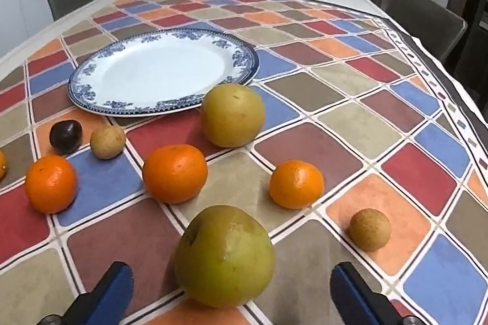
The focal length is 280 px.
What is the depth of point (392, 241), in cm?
16.9
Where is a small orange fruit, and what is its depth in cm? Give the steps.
Position in the image: (175, 170)
Edge pixels: (142, 173), (207, 173)
Size in the image = 207 − 142 = 65 px
Actual size ≈ 4.0 cm
Distance from the camera = focal length × actual size ÷ size in the image = 280 × 4.0 ÷ 65 = 17.2 cm
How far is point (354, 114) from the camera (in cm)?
26.2
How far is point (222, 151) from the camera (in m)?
0.216
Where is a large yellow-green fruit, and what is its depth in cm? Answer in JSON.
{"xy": [223, 258], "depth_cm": 11.5}
